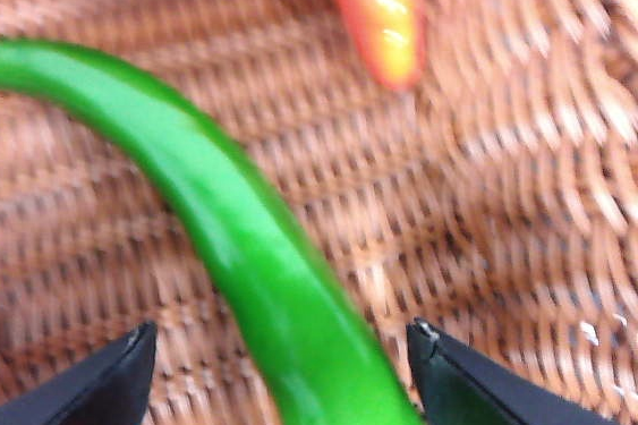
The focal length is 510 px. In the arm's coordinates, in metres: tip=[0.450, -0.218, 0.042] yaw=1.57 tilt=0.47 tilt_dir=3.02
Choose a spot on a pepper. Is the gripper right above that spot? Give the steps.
Pepper: at (254, 245)
Spot straight below the gripper: (283, 337)
Offset right in the picture ≈ -0.008 m
Offset up in the picture ≈ 0.022 m
Picture right, in the arm's axes = (cos(yaw), sin(yaw)) = (cos(1.57), sin(1.57)) = (0.001, 1.000)
Picture up, in the arm's axes = (-sin(yaw), cos(yaw)) = (-1.000, 0.001)
Move = offset right × picture right + offset up × picture up = -0.008 × (0.001, 1.000) + 0.022 × (-1.000, 0.001) = (-0.022, -0.008) m
Target = tip + move = (0.450, -0.218) + (-0.022, -0.008) = (0.428, -0.226) m
Length of the move = √((-0.022)² + (-0.008)²) = 0.023 m
Lined up (within 0.02 m)? 0.023 ≥ 0.02, so no
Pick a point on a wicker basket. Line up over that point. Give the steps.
Wicker basket: at (502, 187)
Spot straight below the gripper: (283, 337)
Offset right in the picture ≈ 0.054 m
Offset up in the picture ≈ 0.038 m
Picture right, in the arm's axes = (cos(yaw), sin(yaw)) = (cos(1.57), sin(1.57)) = (0.001, 1.000)
Picture up, in the arm's axes = (-sin(yaw), cos(yaw)) = (-1.000, 0.001)
Move = offset right × picture right + offset up × picture up = 0.054 × (0.001, 1.000) + 0.038 × (-1.000, 0.001) = (-0.038, 0.054) m
Target = tip + move = (0.450, -0.218) + (-0.038, 0.054) = (0.412, -0.164) m
Length of the move = √((-0.038)² + 0.054²) = 0.066 m
Lined up already (within 0.02 m)? 0.066 ≥ 0.02, so no
